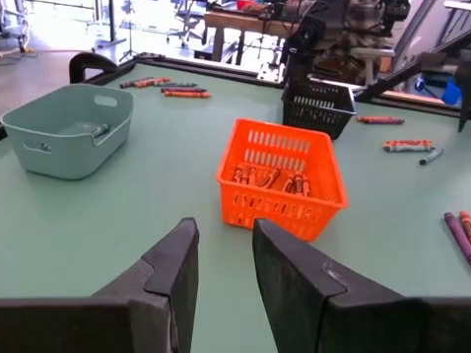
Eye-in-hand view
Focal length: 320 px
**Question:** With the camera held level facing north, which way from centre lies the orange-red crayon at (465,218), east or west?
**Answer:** east

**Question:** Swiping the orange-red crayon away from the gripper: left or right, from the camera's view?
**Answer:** right

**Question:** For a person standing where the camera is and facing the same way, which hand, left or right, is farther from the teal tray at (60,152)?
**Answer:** right

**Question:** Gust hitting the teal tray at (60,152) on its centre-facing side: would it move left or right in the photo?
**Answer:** left

